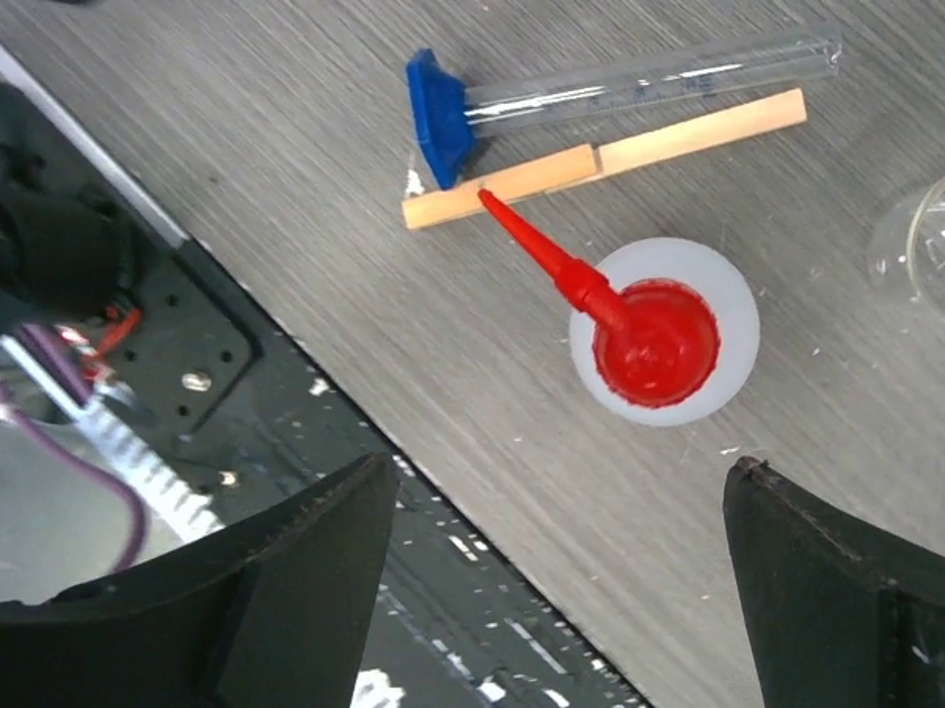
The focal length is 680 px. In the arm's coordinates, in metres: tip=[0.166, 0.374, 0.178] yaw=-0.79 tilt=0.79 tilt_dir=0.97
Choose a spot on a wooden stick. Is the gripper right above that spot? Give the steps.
Wooden stick: at (773, 113)
Where the gripper would land: (627, 386)
Offset right in the image ≈ 0.060 m
Offset up in the image ≈ 0.113 m
Image right, in the arm's axes = (cos(yaw), sin(yaw)) = (cos(-0.79), sin(-0.79)) = (0.704, -0.710)
Image up, in the arm's axes = (-sin(yaw), cos(yaw)) = (0.710, 0.704)
Move = offset right × image right + offset up × image up = 0.060 × (0.704, -0.710) + 0.113 × (0.710, 0.704) = (0.122, 0.037) m
Goal = tip + move = (0.166, 0.374) + (0.122, 0.037) = (0.288, 0.411) m
Distance to move = √(0.122² + 0.037²) = 0.127 m
Lined up (within 0.02 m)? 0.127 ≥ 0.02, so no
